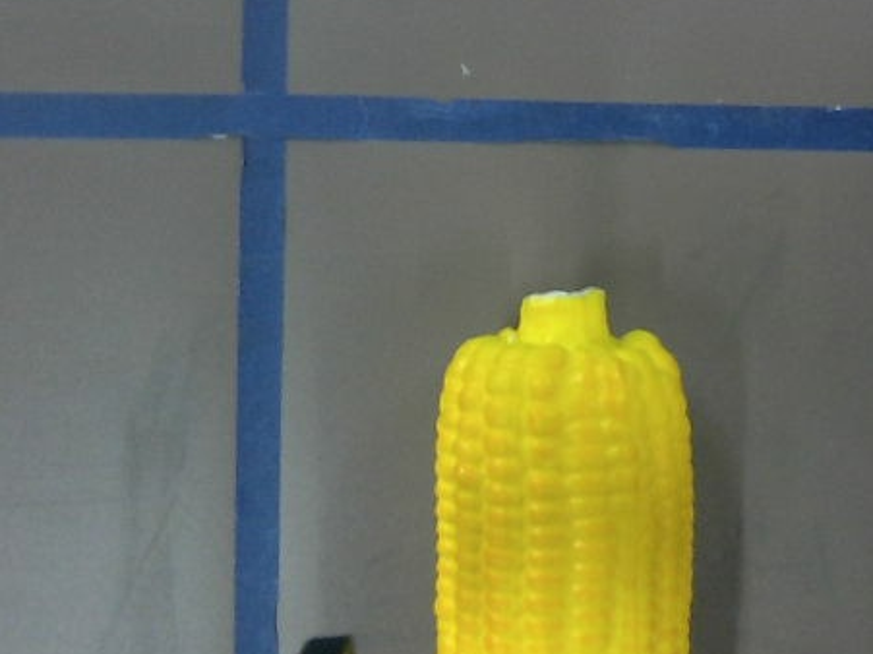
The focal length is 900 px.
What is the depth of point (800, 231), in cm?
20.6
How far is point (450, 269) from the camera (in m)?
0.204
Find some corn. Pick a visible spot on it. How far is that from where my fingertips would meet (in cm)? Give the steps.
Where the fingertips would meet: at (624, 653), depth: about 16.0 cm
Corn: at (564, 432), depth: about 16.3 cm
Forward = object depth - fingertip depth = 16.3 - 16.0 = 0.3 cm
Right of the fingertips: about -1.1 cm
Down from the fingertips: about -3.9 cm
Straight-line distance = sqrt(forward^2 + right^2 + down^2) = sqrt(0.3^2 + (-1.1)^2 + (-3.9)^2) = 4.1 cm
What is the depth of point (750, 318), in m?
0.207
